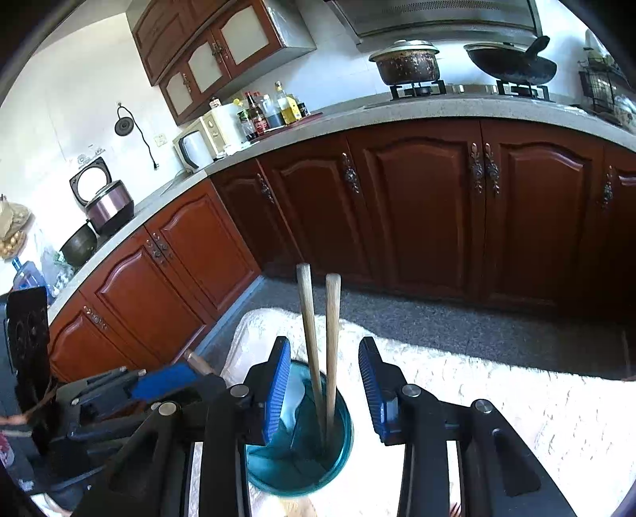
farther from camera (point column 384, row 453 vs point column 139, row 354)	point column 139, row 354
point column 514, row 195 z distance from camera	48.5 cm
range offset point column 226, row 93 behind point column 142, row 288	21.3 cm
point column 311, row 217 depth estimate	96.9 cm
depth reading for point column 171, row 426	6.0 cm
line length point column 514, row 195 to point column 171, row 426	77.9 cm
